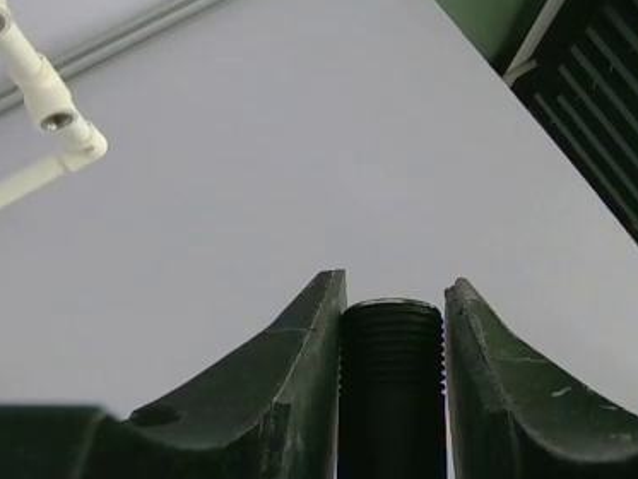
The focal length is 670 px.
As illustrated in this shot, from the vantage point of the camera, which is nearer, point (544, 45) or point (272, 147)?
point (272, 147)

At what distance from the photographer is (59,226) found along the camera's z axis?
3.034 ft

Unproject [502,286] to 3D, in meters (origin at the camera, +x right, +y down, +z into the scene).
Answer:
(0.250, 0.064, 0.898)

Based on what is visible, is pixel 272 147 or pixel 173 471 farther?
pixel 272 147

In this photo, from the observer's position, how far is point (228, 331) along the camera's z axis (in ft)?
2.908

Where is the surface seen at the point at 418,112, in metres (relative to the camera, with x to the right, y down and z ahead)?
(0.146, -0.187, 0.965)

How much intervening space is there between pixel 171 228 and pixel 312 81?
0.292 m

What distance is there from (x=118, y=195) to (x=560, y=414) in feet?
3.005

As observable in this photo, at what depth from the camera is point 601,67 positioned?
2.343m

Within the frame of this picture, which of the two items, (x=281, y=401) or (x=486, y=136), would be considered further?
(x=486, y=136)

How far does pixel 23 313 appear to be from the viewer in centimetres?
89.5

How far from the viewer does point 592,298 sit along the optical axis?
2.927 ft

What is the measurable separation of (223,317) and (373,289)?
20.0cm

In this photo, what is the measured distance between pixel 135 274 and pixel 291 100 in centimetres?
32.4

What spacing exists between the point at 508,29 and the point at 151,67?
1789 millimetres

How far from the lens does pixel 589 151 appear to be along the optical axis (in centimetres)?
270.6

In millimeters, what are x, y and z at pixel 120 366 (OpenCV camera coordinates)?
(-247, 159, 876)

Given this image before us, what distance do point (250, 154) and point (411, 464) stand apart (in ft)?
2.784

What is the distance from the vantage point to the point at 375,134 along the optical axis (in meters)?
0.957

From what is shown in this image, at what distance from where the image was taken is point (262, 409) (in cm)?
7.8

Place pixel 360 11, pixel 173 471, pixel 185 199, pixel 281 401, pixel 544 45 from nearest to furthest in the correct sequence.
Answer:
pixel 173 471 → pixel 281 401 → pixel 185 199 → pixel 360 11 → pixel 544 45

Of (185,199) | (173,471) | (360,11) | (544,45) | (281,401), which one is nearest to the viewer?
(173,471)

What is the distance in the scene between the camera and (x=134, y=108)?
0.969 metres
